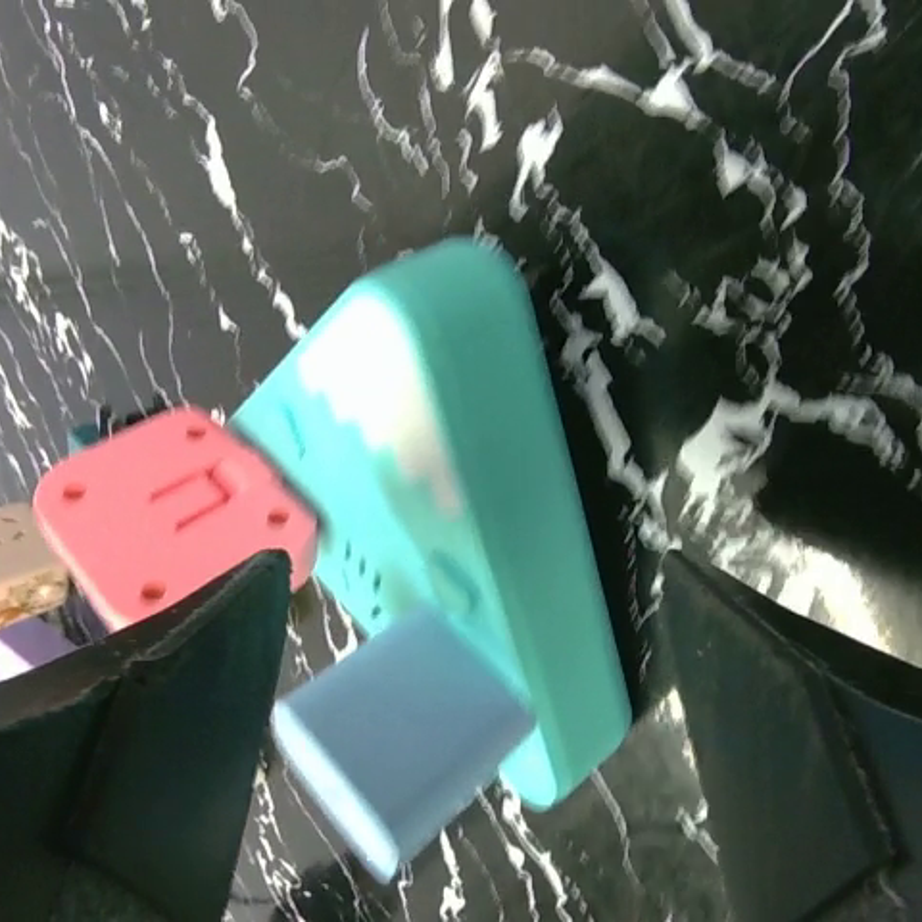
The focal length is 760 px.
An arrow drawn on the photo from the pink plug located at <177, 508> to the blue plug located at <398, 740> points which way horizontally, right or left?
Right
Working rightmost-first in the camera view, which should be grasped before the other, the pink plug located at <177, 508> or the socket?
The socket
